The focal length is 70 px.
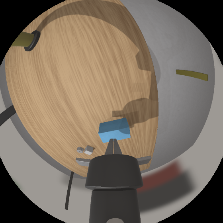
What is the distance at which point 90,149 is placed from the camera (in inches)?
11.08

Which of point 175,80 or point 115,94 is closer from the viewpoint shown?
point 115,94

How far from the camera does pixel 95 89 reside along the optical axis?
0.188 metres

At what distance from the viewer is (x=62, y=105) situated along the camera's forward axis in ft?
0.665

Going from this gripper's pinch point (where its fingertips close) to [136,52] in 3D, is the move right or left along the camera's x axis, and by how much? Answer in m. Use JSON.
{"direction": "right", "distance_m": 0.060}

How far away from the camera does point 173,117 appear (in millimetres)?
1169

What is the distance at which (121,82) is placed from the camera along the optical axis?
7.16 inches

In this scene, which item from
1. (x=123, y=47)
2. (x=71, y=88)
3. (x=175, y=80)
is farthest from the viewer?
(x=175, y=80)

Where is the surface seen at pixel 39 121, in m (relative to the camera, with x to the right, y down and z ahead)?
(-0.334, 0.049, 0.231)

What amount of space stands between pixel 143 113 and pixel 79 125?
0.218 m

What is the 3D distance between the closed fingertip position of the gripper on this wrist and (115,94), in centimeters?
11.4

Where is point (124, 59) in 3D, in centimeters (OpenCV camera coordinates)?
(3.1, -12.9, 15.4)

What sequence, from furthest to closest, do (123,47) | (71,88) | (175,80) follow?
(175,80), (71,88), (123,47)

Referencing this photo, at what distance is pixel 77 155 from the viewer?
0.337m

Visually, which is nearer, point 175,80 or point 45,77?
point 45,77

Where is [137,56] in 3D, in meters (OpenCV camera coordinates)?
(0.067, -0.141, 0.149)

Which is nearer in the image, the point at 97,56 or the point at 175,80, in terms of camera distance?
the point at 97,56

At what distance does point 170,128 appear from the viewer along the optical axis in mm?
1313

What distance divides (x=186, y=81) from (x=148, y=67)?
61.48 inches

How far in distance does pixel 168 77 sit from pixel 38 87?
1377mm

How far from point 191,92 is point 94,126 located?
199.0cm

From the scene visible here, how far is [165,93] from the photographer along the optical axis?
942 mm

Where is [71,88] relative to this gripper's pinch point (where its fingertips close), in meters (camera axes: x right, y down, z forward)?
(-0.116, -0.119, 0.038)

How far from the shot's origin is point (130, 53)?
14.6 centimetres

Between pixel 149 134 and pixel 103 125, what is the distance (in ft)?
0.647

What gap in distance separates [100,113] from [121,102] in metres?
0.072
